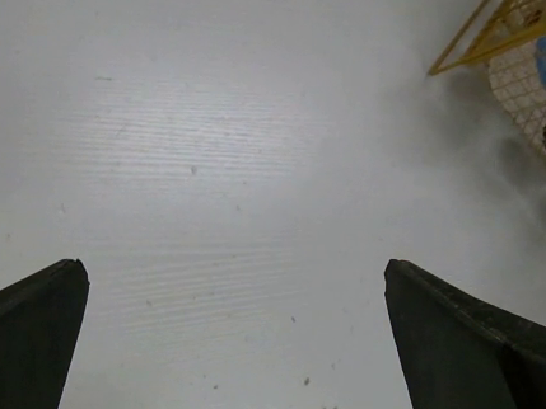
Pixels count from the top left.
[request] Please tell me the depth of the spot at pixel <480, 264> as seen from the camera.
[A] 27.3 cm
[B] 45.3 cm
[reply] B
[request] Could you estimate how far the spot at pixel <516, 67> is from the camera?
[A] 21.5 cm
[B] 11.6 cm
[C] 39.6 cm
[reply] C
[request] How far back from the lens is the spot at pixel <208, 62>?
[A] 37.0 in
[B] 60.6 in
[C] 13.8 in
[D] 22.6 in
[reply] C
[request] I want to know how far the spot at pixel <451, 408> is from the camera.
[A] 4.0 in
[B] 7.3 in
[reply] A
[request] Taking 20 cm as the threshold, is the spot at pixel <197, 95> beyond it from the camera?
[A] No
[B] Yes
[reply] B
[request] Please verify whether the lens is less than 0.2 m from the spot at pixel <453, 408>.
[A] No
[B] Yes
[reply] B
